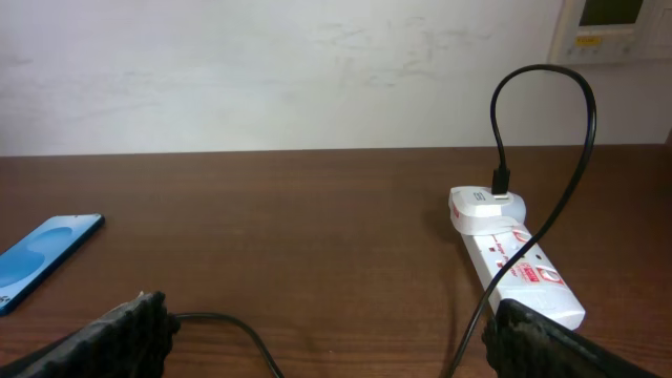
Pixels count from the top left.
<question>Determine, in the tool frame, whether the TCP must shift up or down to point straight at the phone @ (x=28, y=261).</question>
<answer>Shift down.</answer>
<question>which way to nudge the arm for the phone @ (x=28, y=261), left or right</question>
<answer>It's left for the phone @ (x=28, y=261).</answer>
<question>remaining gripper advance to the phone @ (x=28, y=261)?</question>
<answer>Approximately 22.6 centimetres.</answer>
